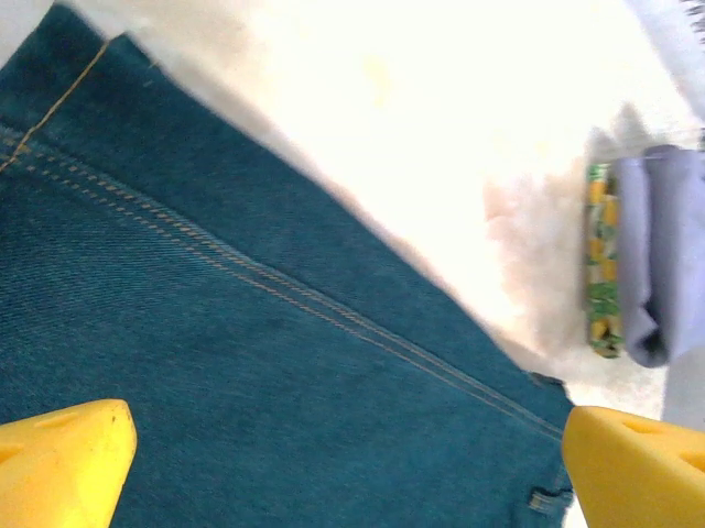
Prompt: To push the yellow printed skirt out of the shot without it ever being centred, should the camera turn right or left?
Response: left

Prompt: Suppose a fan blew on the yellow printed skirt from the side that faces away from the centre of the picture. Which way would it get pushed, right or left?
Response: left

